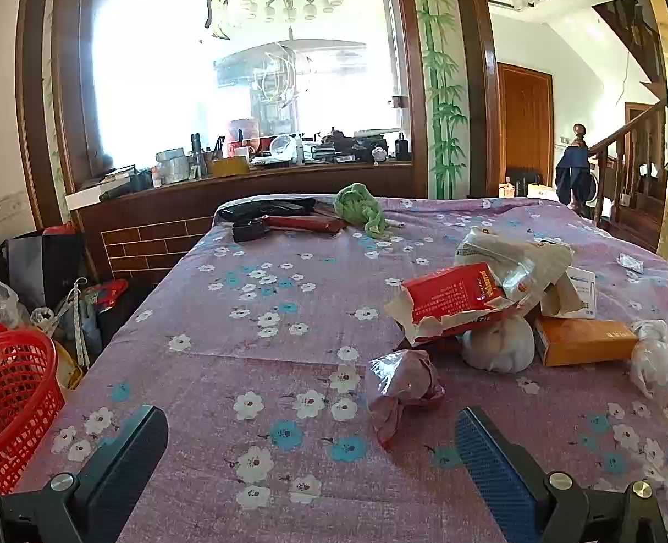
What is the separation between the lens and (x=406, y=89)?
0.932 meters

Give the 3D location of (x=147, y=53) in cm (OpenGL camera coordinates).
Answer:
(-68.6, 87.1, -95.3)

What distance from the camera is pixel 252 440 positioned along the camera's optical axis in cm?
19.0

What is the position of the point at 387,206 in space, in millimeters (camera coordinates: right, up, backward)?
(118, 143, -725)

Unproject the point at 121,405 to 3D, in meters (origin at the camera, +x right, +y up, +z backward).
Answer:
(-0.164, -0.100, -0.208)

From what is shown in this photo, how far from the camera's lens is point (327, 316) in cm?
33.2

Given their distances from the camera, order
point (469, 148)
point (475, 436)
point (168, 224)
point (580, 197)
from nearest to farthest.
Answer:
1. point (475, 436)
2. point (168, 224)
3. point (469, 148)
4. point (580, 197)

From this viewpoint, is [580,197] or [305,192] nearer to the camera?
[305,192]

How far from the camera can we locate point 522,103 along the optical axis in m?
3.882

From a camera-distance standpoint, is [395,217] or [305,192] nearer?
[395,217]

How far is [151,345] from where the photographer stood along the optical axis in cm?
28.7

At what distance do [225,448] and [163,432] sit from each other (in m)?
0.108

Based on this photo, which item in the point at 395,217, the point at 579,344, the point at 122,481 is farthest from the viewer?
the point at 395,217

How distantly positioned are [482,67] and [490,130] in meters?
0.221

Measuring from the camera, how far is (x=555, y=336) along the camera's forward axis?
23.3 centimetres

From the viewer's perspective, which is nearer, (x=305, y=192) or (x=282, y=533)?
(x=282, y=533)

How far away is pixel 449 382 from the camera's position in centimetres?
23.3

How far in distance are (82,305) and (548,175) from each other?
5.449 meters

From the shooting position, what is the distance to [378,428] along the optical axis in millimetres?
181

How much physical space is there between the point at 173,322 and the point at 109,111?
127.6 centimetres

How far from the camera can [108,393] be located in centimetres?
22.0

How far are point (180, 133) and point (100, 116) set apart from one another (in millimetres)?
436

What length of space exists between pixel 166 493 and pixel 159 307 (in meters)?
0.254
